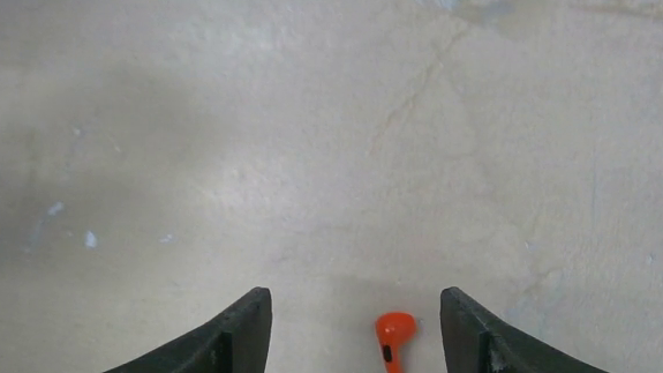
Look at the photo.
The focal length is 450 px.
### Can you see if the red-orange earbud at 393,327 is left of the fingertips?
No.

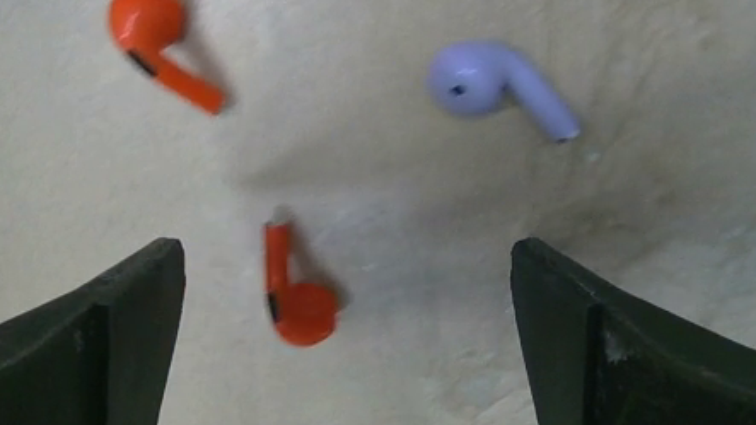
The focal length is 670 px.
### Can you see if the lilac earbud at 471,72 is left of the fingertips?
No.

